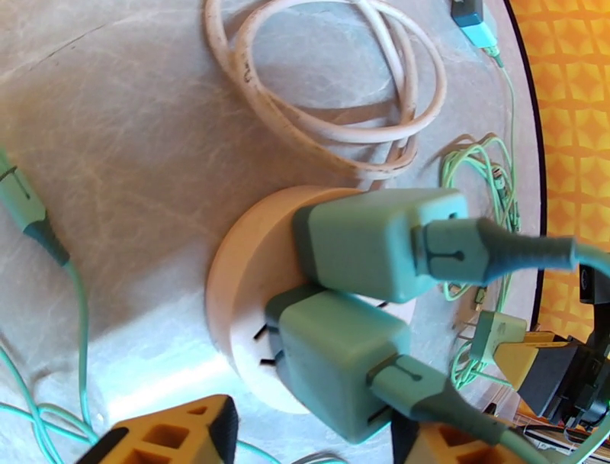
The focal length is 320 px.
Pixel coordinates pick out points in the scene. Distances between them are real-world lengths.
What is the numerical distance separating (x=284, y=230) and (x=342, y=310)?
0.03 m

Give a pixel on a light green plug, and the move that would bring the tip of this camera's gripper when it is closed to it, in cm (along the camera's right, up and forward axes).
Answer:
[495, 335], offset (14.6, -2.3, 12.2)

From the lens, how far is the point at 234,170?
0.412 feet

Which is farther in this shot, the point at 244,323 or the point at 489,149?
the point at 489,149

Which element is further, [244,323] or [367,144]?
[367,144]

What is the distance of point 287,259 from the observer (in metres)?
0.11

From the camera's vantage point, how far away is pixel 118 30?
8.5cm

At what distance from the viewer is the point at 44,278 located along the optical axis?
0.09 meters

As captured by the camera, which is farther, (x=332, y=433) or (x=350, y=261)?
(x=332, y=433)

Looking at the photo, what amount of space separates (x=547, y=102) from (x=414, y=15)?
36.0 cm

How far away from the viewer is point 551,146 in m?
0.38

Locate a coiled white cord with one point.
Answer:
(329, 99)

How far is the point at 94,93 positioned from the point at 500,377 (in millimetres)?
525

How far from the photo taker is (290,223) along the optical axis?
0.11 meters

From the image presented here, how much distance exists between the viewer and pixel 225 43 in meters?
0.11

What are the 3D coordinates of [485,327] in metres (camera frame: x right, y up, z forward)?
(0.141, -0.065, 0.218)

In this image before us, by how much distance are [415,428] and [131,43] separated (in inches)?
6.25

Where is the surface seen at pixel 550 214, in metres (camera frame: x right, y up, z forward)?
(0.415, 0.052, 0.419)

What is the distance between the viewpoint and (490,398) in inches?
14.82

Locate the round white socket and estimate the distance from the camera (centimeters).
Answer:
(244,291), 10.4 centimeters
